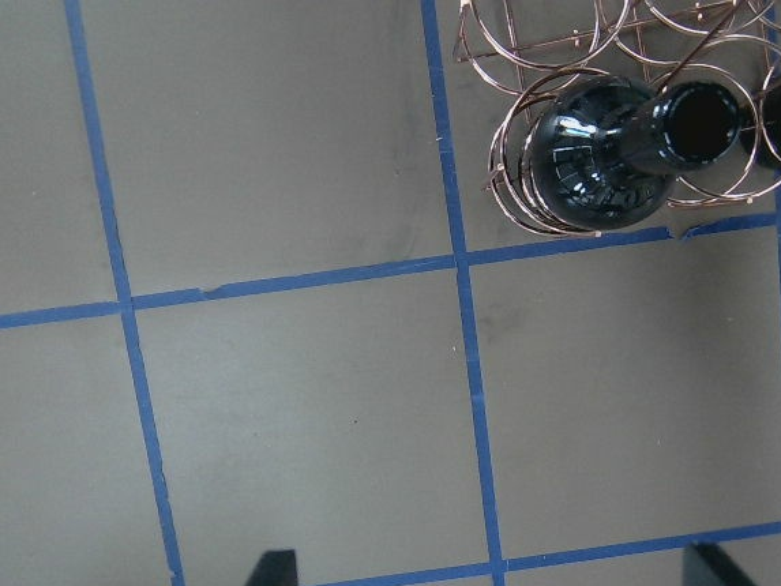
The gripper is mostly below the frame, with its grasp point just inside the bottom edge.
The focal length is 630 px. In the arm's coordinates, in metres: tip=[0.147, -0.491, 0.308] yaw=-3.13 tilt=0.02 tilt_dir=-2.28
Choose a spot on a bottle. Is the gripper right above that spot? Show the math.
Bottle: pixel (607, 150)
Spot straight below the gripper: (450, 374)
Error right in the picture ≈ 0.063 m
Error up in the picture ≈ 0.124 m
Picture right, in the arm's axes = (cos(yaw), sin(yaw)) = (cos(-3.13), sin(-3.13)) = (-1.000, -0.012)
Picture up, in the arm's axes = (-sin(yaw), cos(yaw)) = (0.012, -1.000)
Move = error right * picture right + error up * picture up = 0.063 * (-1.000, -0.012) + 0.124 * (0.012, -1.000) = (-0.062, -0.125) m
Target = tip + move = (0.147, -0.491) + (-0.062, -0.125) = (0.085, -0.616) m
Length of the move = sqrt((-0.062)^2 + (-0.125)^2) = 0.140 m
Lined up (within 0.02 m)? 0.140 >= 0.02, so no
